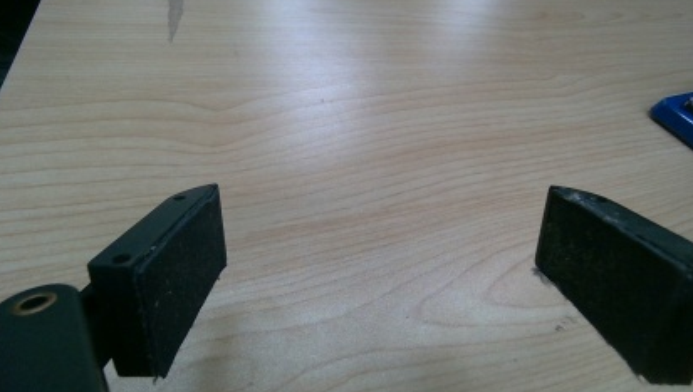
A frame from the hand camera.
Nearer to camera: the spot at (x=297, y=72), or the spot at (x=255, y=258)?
I'd say the spot at (x=255, y=258).

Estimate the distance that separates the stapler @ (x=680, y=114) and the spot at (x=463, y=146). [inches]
Approximately 5.5 inches.

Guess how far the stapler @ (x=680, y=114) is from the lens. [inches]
It's about 8.4 inches away.

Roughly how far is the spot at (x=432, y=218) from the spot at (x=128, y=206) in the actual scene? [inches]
Close to 4.6 inches.

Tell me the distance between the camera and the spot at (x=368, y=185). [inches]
The camera is 6.2 inches from the spot at (x=368, y=185).

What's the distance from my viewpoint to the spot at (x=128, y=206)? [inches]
Around 5.2 inches.

